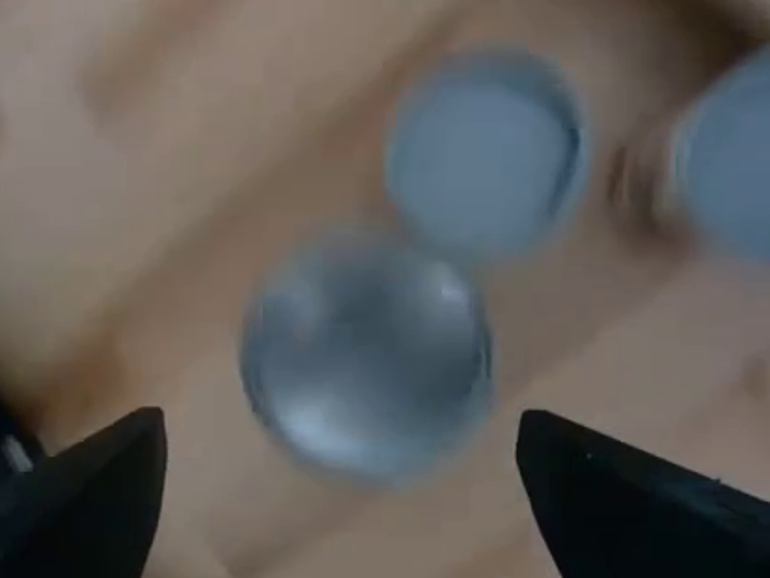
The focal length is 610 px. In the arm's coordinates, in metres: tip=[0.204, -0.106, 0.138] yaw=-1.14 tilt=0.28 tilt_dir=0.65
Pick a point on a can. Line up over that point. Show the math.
Can: at (362, 360)
Going straight down, the gripper lands at: (349, 394)
Gap right in the picture ≈ 0.003 m
Gap up in the picture ≈ 0.010 m
Picture right, in the arm's axes = (cos(yaw), sin(yaw)) = (cos(-1.14), sin(-1.14)) = (0.418, -0.909)
Picture up, in the arm's axes = (-sin(yaw), cos(yaw)) = (0.909, 0.418)
Move = gap right × picture right + gap up × picture up = 0.003 × (0.418, -0.909) + 0.010 × (0.909, 0.418) = (0.010, 0.001) m
Goal = tip + move = (0.204, -0.106) + (0.010, 0.001) = (0.214, -0.105) m
Length of the move = √(0.010² + 0.001²) = 0.010 m
Lined up before the move (within 0.02 m)? 0.010 < 0.02, so yes
